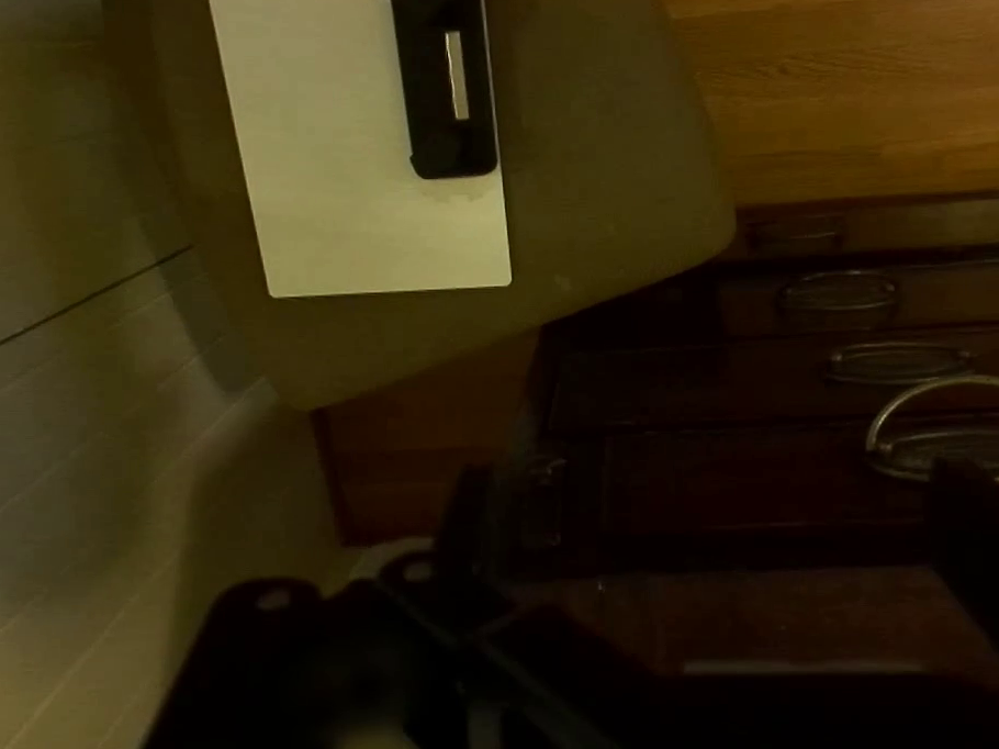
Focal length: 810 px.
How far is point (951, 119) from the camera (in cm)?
102.0
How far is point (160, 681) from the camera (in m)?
0.831
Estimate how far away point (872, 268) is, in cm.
73.7
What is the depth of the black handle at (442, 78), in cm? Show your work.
Actual size ≈ 6.1 cm
Opposite edges: (403, 83), (489, 74)
Apparent size = √((489 - 403)² + (83 - 74)²) = 86 px
Distance from the camera = focal length · actual size / apparent size = 810 · 6.1 / 86 = 57.5 cm
